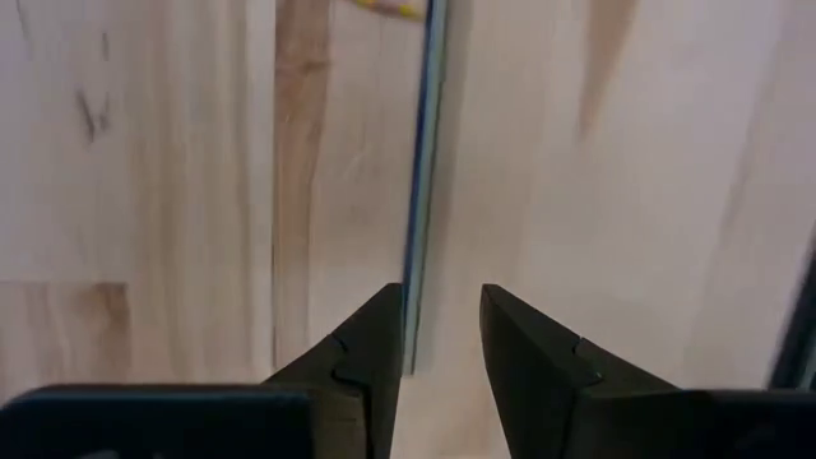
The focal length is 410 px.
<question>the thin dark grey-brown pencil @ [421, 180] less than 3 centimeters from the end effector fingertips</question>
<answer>Nope</answer>
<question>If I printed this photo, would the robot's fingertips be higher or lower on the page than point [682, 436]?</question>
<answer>Higher</answer>
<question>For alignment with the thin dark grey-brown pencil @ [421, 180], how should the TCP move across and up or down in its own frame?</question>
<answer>Left: 0.7 centimeters, up: 2.3 centimeters</answer>
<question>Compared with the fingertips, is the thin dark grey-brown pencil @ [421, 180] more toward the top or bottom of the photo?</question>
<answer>Top</answer>
